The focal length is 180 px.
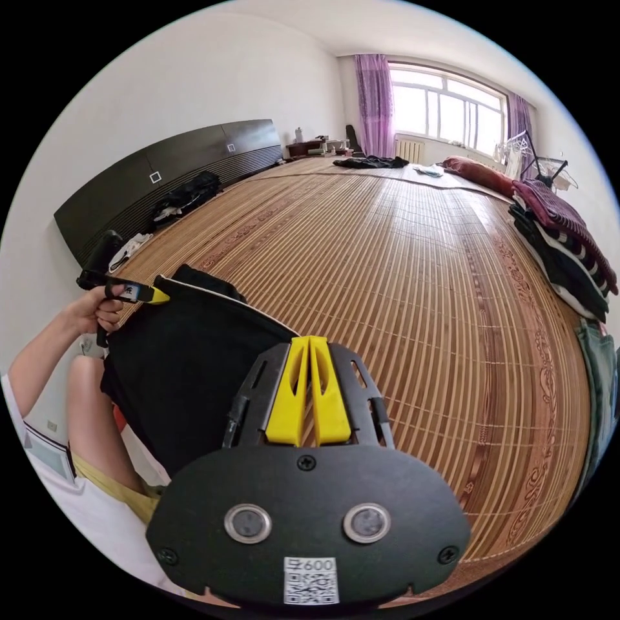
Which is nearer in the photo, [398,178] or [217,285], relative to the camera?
[217,285]

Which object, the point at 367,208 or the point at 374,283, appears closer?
the point at 374,283

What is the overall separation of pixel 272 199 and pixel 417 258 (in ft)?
2.23

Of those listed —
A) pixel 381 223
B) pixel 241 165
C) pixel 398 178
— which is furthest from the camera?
pixel 241 165

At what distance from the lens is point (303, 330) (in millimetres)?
298

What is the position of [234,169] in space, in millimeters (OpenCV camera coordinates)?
(-803, -1650, 1466)

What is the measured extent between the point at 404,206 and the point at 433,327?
20.96 inches

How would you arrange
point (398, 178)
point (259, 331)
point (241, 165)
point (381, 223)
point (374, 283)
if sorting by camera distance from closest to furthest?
1. point (259, 331)
2. point (374, 283)
3. point (381, 223)
4. point (398, 178)
5. point (241, 165)

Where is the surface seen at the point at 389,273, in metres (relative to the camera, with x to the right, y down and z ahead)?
(0.170, -0.099, 0.349)

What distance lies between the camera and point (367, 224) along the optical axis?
47.6 centimetres

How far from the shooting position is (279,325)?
0.835 ft

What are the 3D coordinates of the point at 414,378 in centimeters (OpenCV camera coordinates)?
(15.0, 8.1, 22.5)

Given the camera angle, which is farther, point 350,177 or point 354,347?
point 350,177

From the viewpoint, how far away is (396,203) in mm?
555

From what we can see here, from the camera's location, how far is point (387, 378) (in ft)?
0.77

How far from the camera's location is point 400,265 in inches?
14.24

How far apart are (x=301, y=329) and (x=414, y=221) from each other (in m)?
0.52

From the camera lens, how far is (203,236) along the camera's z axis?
598mm

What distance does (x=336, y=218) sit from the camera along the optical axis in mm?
517

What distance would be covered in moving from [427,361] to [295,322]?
0.731ft

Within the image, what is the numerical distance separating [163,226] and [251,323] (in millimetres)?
1291

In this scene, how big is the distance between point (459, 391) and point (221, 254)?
632 millimetres

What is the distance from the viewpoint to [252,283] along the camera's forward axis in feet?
1.26
